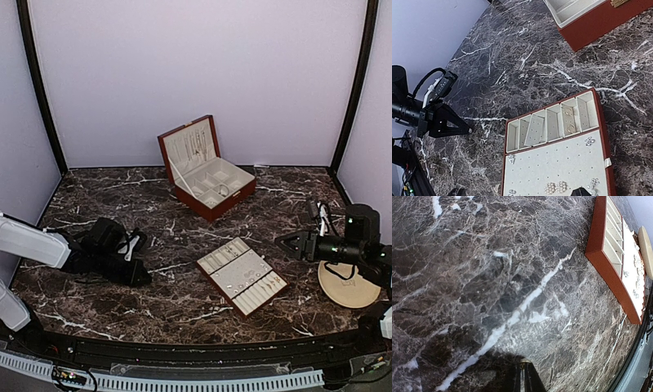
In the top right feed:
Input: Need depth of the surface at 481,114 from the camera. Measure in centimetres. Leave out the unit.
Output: 43
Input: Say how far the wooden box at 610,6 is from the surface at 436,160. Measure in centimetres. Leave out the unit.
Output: 51
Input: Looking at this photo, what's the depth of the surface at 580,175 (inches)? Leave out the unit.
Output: 8
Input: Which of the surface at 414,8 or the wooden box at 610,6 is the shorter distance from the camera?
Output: wooden box at 610,6
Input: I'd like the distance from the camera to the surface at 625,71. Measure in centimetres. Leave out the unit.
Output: 26
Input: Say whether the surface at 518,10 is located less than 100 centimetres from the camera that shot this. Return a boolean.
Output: True
